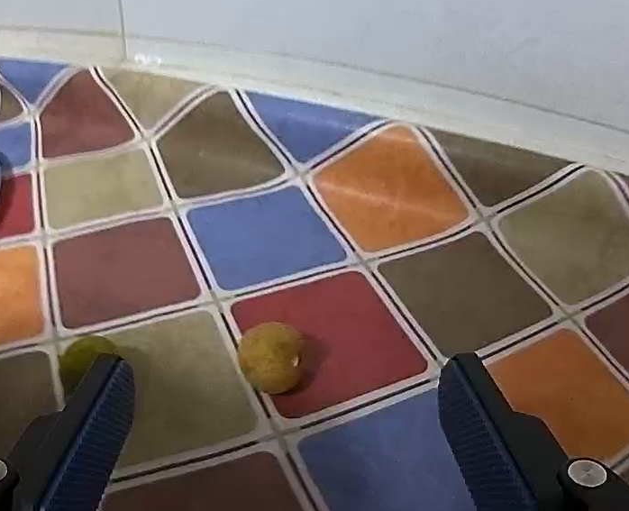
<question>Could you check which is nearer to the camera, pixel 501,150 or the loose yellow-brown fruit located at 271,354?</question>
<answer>The loose yellow-brown fruit located at 271,354</answer>
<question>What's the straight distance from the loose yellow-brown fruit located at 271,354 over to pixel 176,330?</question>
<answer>Approx. 5.5cm</answer>
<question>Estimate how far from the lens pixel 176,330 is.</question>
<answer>Approx. 24.0cm</answer>
